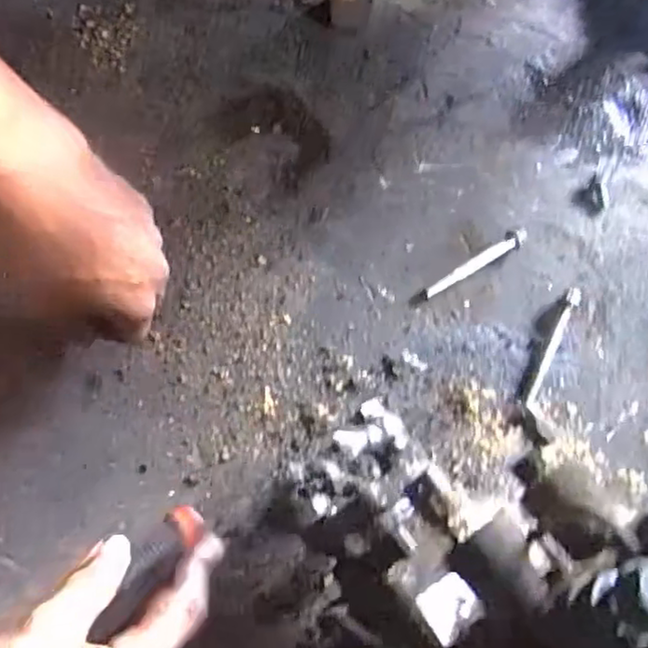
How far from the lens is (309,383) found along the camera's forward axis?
47.7cm

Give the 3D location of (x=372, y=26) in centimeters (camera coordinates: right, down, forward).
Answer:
(4.2, -26.2, 58.8)

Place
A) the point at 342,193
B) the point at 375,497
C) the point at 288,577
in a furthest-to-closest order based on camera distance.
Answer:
1. the point at 342,193
2. the point at 288,577
3. the point at 375,497

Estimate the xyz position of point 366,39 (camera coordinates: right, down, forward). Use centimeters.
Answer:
(3.7, -24.9, 58.5)

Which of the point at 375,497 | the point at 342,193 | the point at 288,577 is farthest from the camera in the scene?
the point at 342,193

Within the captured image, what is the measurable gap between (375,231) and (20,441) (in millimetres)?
299

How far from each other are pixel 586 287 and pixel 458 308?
0.10 metres

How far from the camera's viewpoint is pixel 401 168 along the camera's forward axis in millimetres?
544

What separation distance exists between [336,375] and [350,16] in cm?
33.0

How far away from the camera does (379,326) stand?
19.42 inches

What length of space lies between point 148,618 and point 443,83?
465mm

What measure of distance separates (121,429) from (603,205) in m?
0.41

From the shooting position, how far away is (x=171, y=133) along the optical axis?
0.55 meters

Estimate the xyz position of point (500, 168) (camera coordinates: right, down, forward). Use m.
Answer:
(0.144, -0.127, 0.545)

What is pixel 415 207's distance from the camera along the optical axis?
1.753 ft

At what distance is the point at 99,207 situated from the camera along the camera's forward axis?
347 millimetres

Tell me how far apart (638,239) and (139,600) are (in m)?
0.44

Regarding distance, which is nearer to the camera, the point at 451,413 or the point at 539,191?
the point at 451,413

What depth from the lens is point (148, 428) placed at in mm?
463

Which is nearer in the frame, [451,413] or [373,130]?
[451,413]

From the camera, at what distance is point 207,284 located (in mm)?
499

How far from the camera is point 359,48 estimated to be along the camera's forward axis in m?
0.58

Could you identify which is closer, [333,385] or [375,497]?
[375,497]
